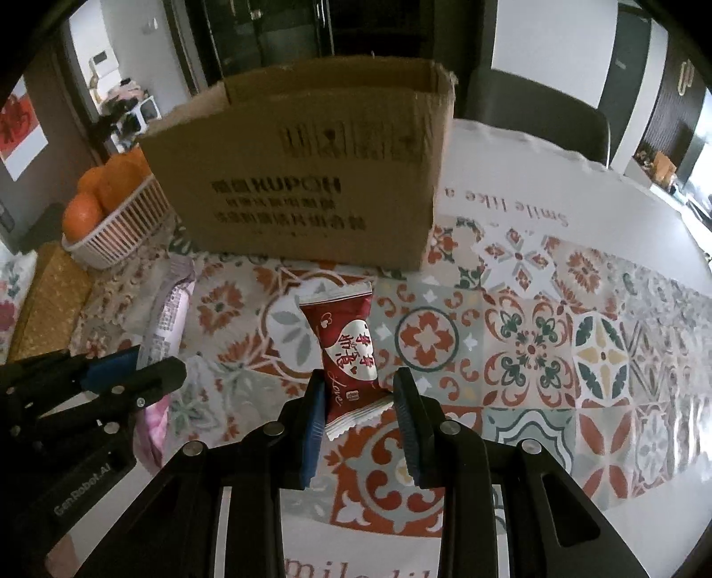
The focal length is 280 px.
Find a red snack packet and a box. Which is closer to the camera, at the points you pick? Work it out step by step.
Red snack packet: pixel (337, 314), depth ≈ 11.9 cm
Box: pixel (317, 159), depth ≈ 14.5 cm
Depths: 11.9 < 14.5
Closer: red snack packet
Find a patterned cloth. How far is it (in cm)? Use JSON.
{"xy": [567, 346], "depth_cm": 19.0}
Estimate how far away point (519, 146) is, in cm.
35.7
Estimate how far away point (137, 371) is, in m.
0.101
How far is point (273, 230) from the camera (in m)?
0.212
